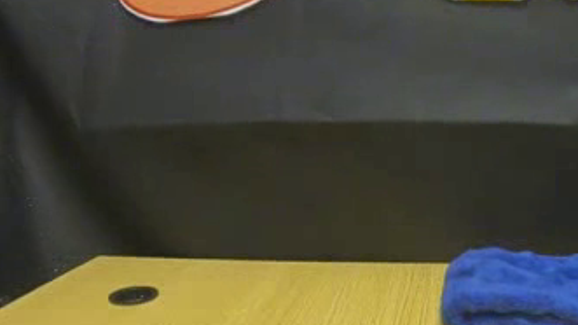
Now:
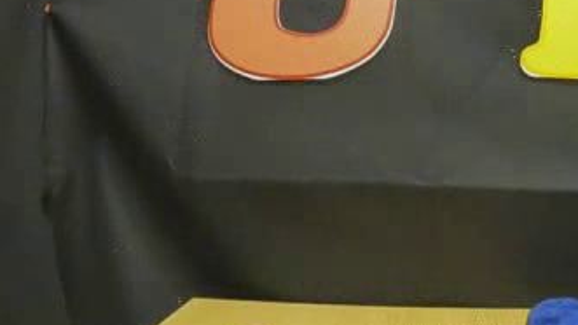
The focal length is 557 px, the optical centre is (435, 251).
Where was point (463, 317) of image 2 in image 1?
[375, 272]
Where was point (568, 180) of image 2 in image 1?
[496, 113]
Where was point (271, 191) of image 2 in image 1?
[172, 138]
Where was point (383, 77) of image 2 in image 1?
[288, 9]
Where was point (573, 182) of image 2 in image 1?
[502, 115]
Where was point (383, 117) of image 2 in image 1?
[287, 52]
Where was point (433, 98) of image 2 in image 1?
[342, 28]
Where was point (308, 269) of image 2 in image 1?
[211, 223]
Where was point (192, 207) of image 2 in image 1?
[97, 160]
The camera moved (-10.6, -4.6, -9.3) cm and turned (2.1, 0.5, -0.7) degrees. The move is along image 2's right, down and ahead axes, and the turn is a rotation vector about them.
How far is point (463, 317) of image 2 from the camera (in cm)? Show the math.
In image 1: (375, 272)
Lens distortion: too large to triangulate
Depth ≈ 70.4 cm
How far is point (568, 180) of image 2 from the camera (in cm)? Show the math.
In image 1: (496, 113)
Lens distortion: too large to triangulate
Depth ≈ 69.3 cm
